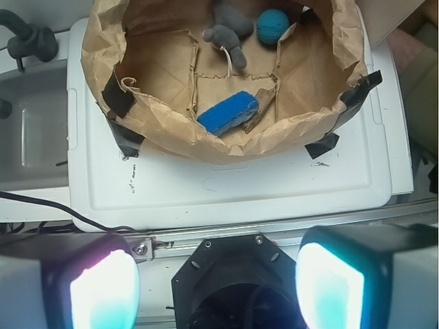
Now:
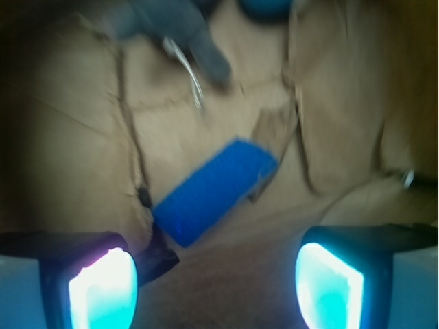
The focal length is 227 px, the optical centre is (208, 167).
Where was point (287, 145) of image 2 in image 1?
[268, 106]
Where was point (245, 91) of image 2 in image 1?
[253, 78]
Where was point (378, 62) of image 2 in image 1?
[324, 75]
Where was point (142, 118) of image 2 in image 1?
[201, 80]
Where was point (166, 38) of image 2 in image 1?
[222, 46]
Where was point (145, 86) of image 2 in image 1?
[206, 66]
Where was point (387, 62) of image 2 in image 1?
[328, 75]
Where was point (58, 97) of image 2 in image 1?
[166, 63]
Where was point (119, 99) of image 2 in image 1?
[194, 69]
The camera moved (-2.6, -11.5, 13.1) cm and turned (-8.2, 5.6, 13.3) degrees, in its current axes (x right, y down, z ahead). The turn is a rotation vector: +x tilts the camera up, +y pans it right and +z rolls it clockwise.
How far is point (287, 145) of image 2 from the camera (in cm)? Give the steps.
Match in image 1: (268, 106)
Lens distortion: small
Corrected for the turn = (268, 106) rotated by (8.2, -5.6, -13.3) degrees = (228, 61)
Shift in y = 61 − 145 = -84 px
Pixels from centre = 61 − 167 = -106 px
Depth = (focal length × move down − pixels from centre × move ahead) ÷ shift = (227 × (-11.5) − (-106) × 13.1) ÷ (-84) = (-2610.5 − (-1388.6)) ÷ (-84) = -1221.9 ÷ (-84) = 14.5 cm
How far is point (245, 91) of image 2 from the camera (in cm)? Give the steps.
Match in image 1: (253, 78)
Lens distortion: small
Corrected for the turn = (253, 78) rotated by (8.2, -5.6, -13.3) degrees = (206, 33)
Shift in y = 33 − 91 = -58 px
Pixels from centre = 33 − 167 = -134 px
Depth = (focal length × move down − pixels from centre × move ahead) ÷ shift = (227 × (-11.5) − (-134) × 13.1) ÷ (-58) = (-2610.5 − (-1755.4)) ÷ (-58) = -855.1 ÷ (-58) = 14.7 cm
